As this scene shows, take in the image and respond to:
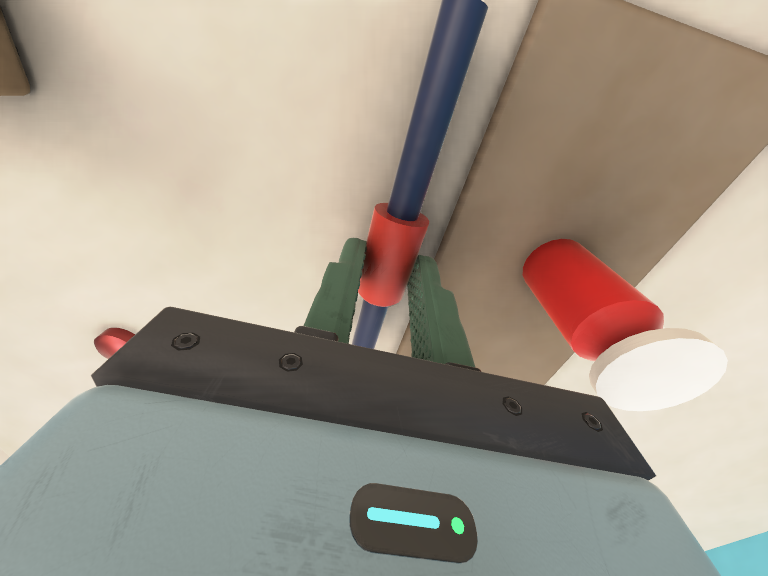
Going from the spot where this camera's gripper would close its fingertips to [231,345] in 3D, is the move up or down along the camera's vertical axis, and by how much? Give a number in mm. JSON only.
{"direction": "down", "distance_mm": 25}

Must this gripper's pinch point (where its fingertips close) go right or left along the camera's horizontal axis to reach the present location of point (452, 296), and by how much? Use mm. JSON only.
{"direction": "right", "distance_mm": 27}

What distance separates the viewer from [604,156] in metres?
0.136

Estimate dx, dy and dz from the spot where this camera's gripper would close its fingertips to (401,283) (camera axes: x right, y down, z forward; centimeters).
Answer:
(0.7, 1.1, -0.4)

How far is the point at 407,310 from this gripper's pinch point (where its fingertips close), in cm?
6.2

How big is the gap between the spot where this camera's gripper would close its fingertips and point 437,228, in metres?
0.041

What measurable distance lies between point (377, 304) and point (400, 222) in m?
0.047

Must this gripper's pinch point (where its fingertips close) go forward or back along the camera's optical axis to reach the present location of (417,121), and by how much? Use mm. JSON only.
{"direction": "back", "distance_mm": 42}

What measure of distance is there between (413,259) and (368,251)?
2.3 centimetres

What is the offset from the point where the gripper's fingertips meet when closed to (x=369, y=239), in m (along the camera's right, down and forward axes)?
(-0.009, -0.011, -0.012)

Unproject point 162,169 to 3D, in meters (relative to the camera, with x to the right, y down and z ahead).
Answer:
(-0.123, -0.066, 0.155)

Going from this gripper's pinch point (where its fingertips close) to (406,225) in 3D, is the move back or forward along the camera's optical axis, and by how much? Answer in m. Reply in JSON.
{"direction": "back", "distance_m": 0.025}

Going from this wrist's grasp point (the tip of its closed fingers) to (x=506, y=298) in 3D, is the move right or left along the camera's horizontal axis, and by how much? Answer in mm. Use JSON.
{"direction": "right", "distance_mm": 79}

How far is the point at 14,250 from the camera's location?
0.617 feet

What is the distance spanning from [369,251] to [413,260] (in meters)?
0.023

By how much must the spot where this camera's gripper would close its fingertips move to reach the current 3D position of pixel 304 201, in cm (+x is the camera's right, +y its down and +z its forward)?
(-4.8, -3.7, 1.0)

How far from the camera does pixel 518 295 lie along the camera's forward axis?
18.4cm

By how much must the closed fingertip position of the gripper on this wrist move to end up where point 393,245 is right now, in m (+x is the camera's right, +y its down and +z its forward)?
(0.002, -0.007, -0.020)

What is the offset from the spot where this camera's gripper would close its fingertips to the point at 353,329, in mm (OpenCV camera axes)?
(-26, 46, 65)

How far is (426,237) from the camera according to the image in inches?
6.78
